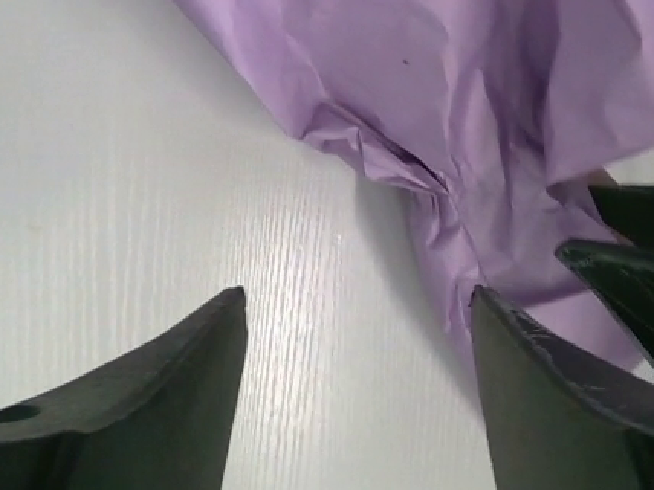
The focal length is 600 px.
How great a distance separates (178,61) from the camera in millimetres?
280

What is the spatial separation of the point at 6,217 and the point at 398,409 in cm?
22.8

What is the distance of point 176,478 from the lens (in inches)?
3.85

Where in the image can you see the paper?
(483, 75)

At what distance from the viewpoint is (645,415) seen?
2.76 inches

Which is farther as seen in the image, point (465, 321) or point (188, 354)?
point (465, 321)

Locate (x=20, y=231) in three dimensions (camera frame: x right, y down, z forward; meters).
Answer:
(-0.131, -0.006, 0.264)

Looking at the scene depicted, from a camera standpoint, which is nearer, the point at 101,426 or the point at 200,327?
the point at 101,426

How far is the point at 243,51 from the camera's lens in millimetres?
246

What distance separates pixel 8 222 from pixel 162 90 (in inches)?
3.45

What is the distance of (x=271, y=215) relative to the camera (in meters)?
0.311

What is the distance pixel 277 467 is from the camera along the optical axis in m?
0.325

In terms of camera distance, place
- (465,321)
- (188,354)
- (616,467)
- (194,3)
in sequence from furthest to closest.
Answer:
(465,321), (194,3), (188,354), (616,467)

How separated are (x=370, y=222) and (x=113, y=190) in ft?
0.441

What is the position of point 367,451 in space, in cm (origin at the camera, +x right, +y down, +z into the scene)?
(2.4, 11.9, 34.6)

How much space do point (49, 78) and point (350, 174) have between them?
15.0cm

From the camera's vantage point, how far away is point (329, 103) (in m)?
0.284

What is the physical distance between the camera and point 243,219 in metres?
0.306
